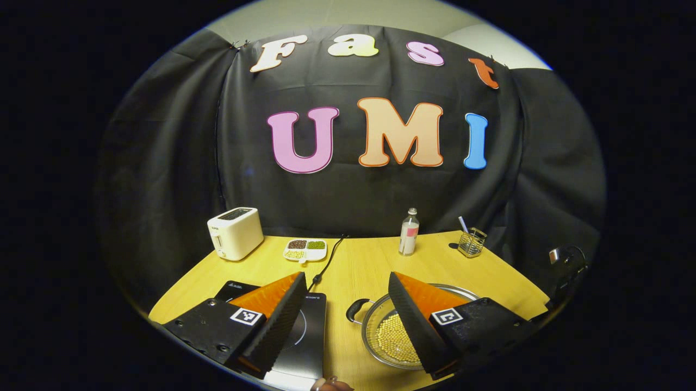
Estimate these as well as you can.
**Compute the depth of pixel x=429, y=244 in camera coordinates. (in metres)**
0.621 m

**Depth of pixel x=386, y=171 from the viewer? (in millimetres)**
656 mm

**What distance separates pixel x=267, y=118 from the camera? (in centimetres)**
62.1 cm

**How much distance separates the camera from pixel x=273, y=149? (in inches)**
25.9 in

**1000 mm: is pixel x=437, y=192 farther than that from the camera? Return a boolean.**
false

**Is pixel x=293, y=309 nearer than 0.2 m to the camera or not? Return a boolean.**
true

